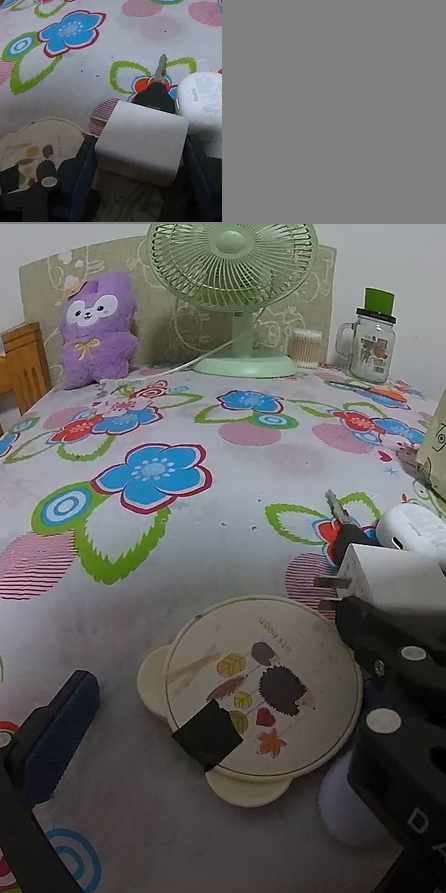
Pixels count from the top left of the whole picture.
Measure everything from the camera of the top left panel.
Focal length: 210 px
larger camera distance the white earbud case near (209, 106) or the black-headed key near (159, 75)	the black-headed key
the black-headed key near (159, 75) to the white charger plug near (145, 137) straight line	7.7 centimetres
viewer distance to the white charger plug near (145, 137)	11.1 centimetres
the white charger plug near (145, 137) aperture needed	4.4 centimetres
